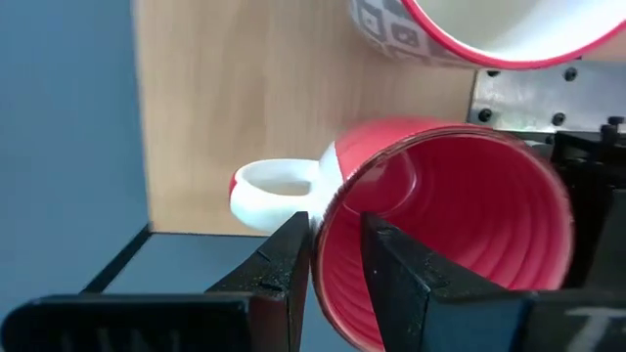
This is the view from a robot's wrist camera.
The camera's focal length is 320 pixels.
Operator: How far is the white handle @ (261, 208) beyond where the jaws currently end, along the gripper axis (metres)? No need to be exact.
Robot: ~0.02 meters
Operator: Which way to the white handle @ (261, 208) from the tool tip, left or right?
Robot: left
